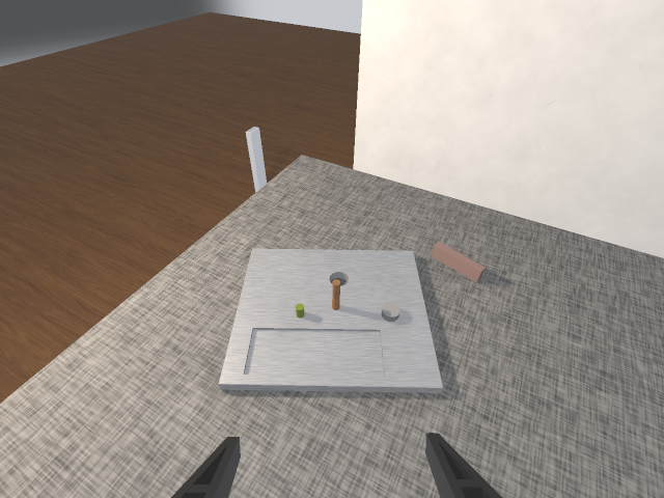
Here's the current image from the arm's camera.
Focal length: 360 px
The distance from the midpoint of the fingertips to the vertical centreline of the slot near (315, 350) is 13.4 cm.
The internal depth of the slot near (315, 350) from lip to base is 0.3 cm.
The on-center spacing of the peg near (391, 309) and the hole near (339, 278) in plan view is 6.9 cm.
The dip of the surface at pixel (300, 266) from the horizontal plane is 0 degrees.
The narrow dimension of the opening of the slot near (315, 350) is 4.8 cm.
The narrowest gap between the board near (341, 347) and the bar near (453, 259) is 2.3 cm.
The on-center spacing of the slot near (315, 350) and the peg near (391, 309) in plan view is 8.5 cm.
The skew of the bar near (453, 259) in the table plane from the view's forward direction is 46 degrees.
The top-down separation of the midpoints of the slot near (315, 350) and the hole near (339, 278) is 9.2 cm.
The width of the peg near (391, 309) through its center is 1.8 cm.
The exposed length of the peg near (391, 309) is 0.8 cm.
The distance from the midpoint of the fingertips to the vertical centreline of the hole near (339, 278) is 22.2 cm.
